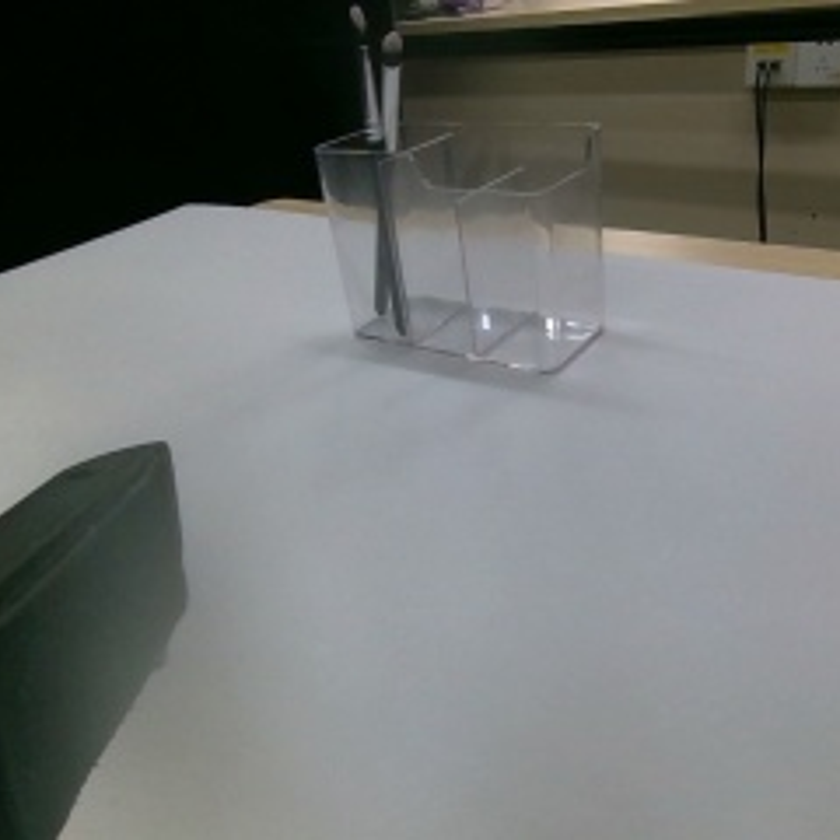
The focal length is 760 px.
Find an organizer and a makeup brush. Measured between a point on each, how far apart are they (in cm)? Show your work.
Organizer: pixel (463, 211), depth ~ 33.1 cm
Makeup brush: pixel (369, 99), depth ~ 33.6 cm
Gap in the image plane ~ 6.6 cm
Depth gap = 33.6 - 33.1 = 0.5 cm
Straight-line distance = sqrt(gap in the image plane**2 + depth gap**2) = sqrt(6.6**2 + 0.5**2) = 6.6 cm
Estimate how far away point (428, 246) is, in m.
0.353
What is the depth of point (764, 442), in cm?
29.0
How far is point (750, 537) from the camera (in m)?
0.247
